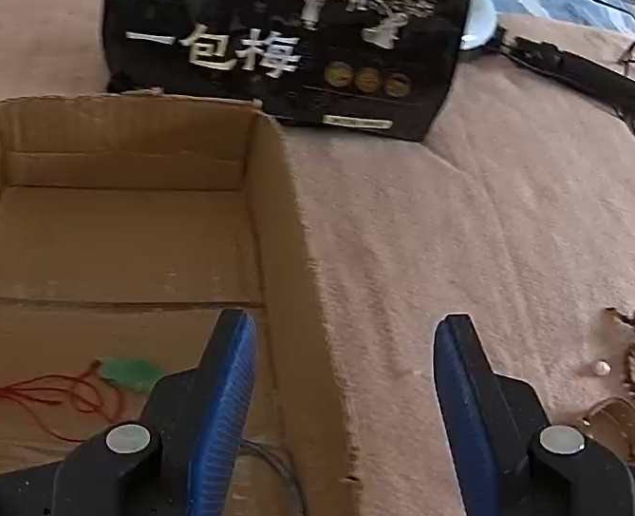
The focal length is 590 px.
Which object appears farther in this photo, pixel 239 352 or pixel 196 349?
pixel 196 349

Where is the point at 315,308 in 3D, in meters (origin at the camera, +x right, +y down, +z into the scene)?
(-0.001, 0.021, 0.249)

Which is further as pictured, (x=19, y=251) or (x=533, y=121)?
(x=533, y=121)

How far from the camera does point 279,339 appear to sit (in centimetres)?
28.5

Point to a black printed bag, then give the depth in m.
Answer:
[292, 37], 0.355 m

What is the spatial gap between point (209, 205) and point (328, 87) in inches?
4.49

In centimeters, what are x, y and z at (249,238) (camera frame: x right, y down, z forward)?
(-3.8, -1.0, 32.9)

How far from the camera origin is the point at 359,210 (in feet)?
1.202

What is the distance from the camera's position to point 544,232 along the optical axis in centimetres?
38.8

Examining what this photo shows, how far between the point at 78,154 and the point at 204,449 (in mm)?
268

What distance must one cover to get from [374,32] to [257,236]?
0.500ft

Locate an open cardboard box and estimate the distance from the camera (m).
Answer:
[321, 303], 0.245 m

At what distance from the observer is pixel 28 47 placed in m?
0.389

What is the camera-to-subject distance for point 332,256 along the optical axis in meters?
0.341

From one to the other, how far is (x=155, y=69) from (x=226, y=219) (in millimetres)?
112

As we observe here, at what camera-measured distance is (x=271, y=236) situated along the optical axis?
0.989 ft

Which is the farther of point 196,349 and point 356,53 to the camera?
point 356,53

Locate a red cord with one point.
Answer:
(131, 372)

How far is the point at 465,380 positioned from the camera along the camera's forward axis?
0.316ft

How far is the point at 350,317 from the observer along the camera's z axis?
320mm
